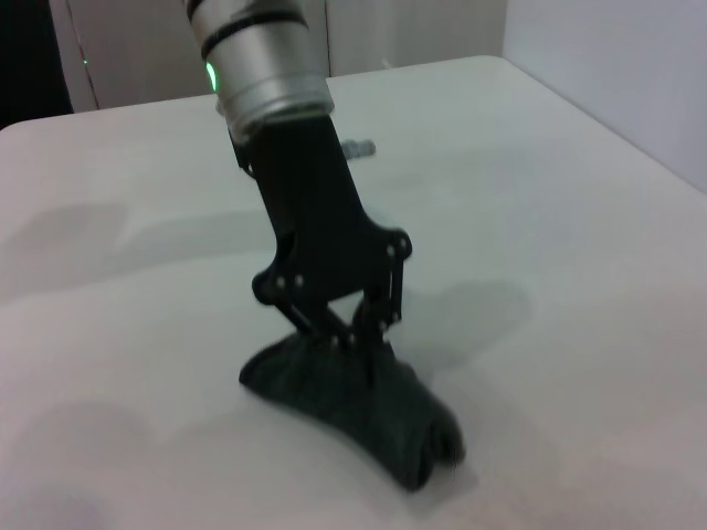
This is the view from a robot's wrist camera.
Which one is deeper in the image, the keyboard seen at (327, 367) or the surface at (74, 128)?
I can't find the keyboard in this picture.

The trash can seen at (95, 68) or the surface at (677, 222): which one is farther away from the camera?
I can't tell, because I don't see any trash can.

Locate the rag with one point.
(359, 405)

